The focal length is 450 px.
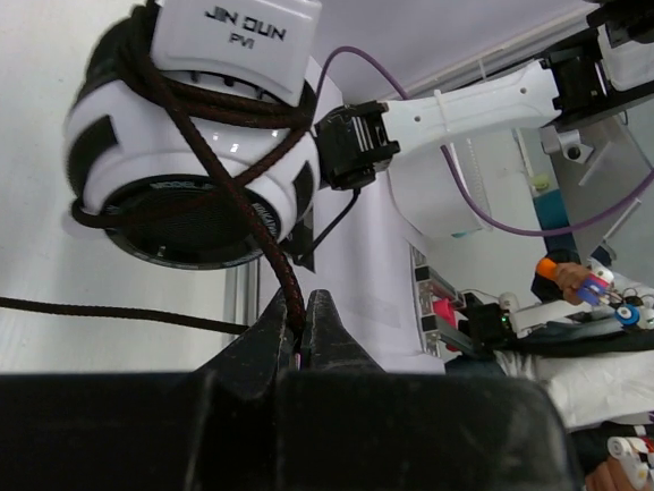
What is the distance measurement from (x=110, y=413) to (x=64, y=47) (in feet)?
1.316

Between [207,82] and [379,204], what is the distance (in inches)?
28.91

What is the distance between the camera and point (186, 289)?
0.385 m

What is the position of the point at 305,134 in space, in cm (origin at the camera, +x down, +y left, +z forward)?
(-4.4, 0.8, 17.6)

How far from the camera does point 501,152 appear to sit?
2389 mm

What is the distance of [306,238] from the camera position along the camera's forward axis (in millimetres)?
590

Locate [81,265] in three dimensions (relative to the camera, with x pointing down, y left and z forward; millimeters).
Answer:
(14, 172, 308)

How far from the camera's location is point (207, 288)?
407 millimetres

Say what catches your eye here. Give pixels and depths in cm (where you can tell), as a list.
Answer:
- earcup [185, 170]: 14.4 cm
- cable [272, 256]

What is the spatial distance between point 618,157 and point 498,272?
1161mm

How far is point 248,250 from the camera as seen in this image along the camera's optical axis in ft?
0.645

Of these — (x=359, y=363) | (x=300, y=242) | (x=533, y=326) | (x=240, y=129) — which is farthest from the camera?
(x=533, y=326)

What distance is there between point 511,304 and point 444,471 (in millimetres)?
1156

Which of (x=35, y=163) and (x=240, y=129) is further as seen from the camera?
(x=35, y=163)

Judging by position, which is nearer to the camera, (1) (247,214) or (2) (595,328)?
(1) (247,214)

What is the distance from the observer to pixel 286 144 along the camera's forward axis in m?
0.163

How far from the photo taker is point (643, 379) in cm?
106.1

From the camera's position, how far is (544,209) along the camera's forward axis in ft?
7.437
